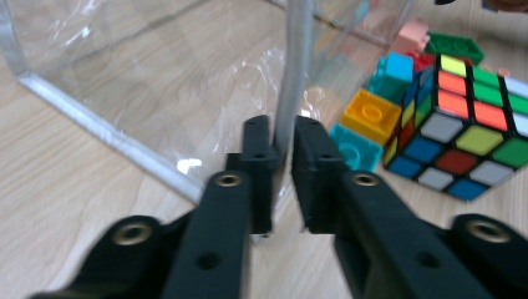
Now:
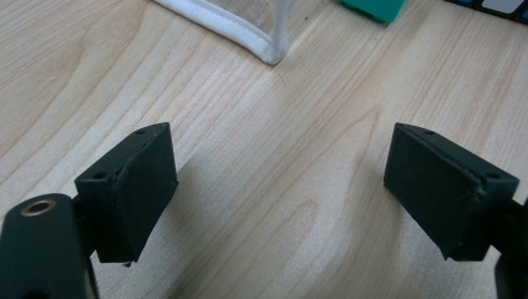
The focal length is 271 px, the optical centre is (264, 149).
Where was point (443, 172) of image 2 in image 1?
on the gripper
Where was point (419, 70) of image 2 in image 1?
hidden
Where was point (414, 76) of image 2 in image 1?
hidden
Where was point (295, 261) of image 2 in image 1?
out of view
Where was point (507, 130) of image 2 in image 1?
out of view
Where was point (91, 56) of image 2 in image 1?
[88, 234]
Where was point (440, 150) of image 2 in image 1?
on the gripper
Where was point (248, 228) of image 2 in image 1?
out of view
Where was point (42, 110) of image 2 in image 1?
out of view
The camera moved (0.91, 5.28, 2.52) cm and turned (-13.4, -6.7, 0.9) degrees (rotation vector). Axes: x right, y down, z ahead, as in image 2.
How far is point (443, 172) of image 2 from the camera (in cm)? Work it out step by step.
In image 1: it moves with the camera, so can't triangulate
Depth ≈ 6.3 cm
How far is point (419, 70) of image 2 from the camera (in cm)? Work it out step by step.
In image 1: hidden, so can't triangulate
Depth ≈ 12.4 cm
